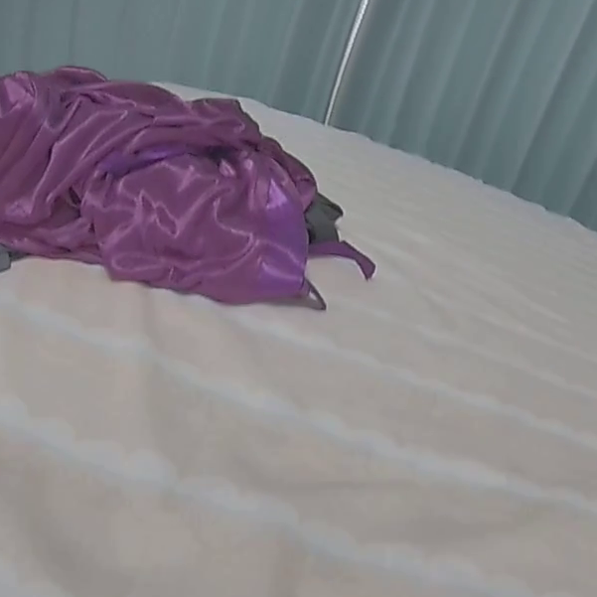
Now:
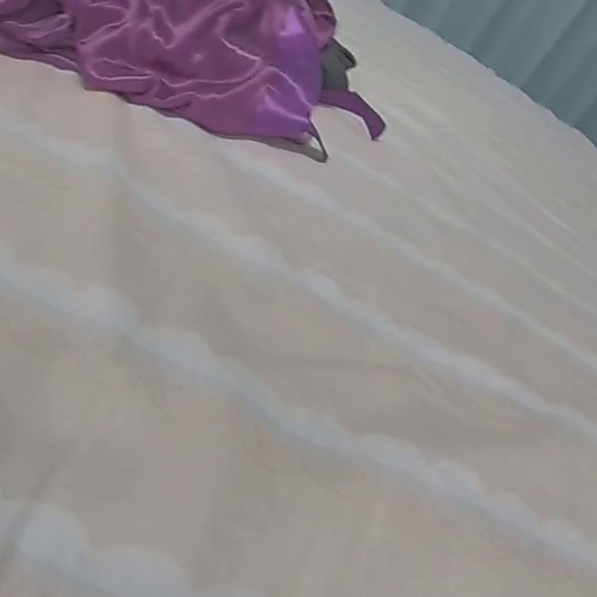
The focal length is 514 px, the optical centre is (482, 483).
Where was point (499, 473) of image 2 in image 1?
[496, 558]
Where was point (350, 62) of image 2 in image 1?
[336, 212]
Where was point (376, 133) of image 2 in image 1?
[368, 273]
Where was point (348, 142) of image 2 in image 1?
[343, 286]
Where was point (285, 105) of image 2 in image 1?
[281, 269]
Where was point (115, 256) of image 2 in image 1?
[156, 423]
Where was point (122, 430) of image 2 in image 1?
[173, 561]
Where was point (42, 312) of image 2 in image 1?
[103, 475]
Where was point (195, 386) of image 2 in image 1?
[228, 521]
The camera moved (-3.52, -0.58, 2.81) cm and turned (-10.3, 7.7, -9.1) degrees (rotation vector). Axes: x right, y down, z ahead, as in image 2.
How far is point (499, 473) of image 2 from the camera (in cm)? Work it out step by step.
Same point in image 1: (496, 558)
Lens distortion: small
Without the rotation = (496, 558) rotated by (10.3, -7.7, 9.1) degrees = (422, 461)
Parallax in x = 422 - 499 = -77 px
Pixels from centre = 422 - 482 = -60 px
Depth = (focal length * move right - pixels from centre * move ahead) / parallax = (514 * (-3.52) - (-60) * 2.81) / (-77) = (-1809.28 - (-168.6)) / (-77) = -1640.68 / (-77) = 21.3 cm
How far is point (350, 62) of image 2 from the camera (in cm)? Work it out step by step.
Same point in image 1: (336, 212)
Lens distortion: too large to triangulate
Estimated depth ≈ 35.8 cm
